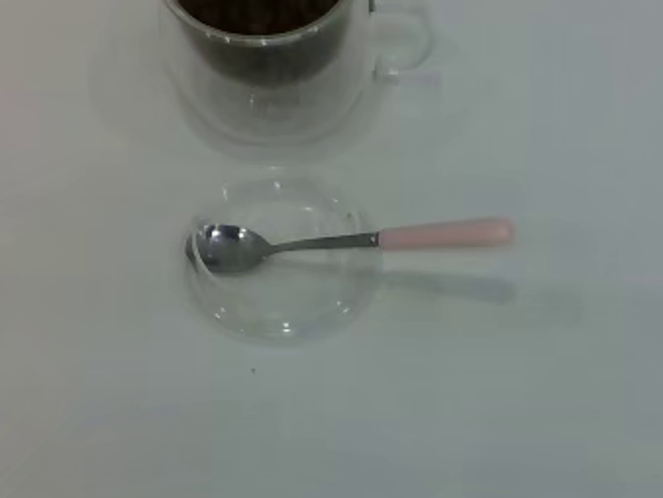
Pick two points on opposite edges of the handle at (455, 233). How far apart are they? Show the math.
Actual span ≈ 6.1 cm
Opposite edges: (379, 236), (512, 231)
Span in the image = √((512 - 379)² + (236 - 231)²) = 133 px
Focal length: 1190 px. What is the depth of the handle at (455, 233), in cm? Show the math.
Distance from the camera = focal length × actual span / span in the image = 1190 × 6.1 / 133 = 54.6 cm
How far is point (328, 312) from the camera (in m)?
0.523
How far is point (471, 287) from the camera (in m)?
0.533
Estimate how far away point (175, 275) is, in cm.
52.8
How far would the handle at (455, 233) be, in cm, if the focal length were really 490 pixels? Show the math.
Distance from the camera = focal length × actual span / span in the image = 490 × 6.1 / 133 = 22.5 cm
